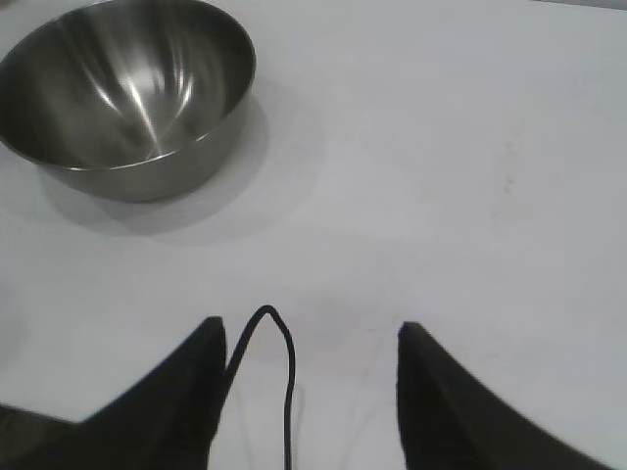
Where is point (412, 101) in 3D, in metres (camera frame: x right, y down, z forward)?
(0.085, -0.109, 0.445)

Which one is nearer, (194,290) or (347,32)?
(194,290)

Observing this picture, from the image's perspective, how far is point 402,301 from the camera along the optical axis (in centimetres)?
33.7

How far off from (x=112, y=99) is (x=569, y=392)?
0.41 meters

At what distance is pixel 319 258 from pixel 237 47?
184 mm

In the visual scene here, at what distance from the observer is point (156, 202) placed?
1.301ft

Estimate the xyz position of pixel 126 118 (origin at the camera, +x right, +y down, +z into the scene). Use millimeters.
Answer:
(-165, -92, 440)

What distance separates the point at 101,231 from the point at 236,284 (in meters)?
0.12

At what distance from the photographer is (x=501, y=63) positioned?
18.43 inches

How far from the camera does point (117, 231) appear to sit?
1.253ft

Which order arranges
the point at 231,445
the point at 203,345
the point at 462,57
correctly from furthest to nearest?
the point at 462,57, the point at 231,445, the point at 203,345

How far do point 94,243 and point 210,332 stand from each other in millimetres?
301

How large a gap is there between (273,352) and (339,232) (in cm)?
10.1

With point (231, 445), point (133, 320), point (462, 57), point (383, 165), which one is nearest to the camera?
point (231, 445)

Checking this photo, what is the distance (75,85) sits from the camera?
16.44 inches

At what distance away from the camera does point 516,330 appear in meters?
0.32

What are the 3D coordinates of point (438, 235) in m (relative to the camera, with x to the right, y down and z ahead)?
(0.088, 0.008, 0.364)

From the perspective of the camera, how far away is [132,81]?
444mm

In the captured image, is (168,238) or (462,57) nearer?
(168,238)

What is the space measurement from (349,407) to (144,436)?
0.803ft

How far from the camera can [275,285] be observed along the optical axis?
1.143 ft

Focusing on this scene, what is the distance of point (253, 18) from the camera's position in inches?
20.91

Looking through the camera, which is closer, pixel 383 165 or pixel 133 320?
pixel 133 320
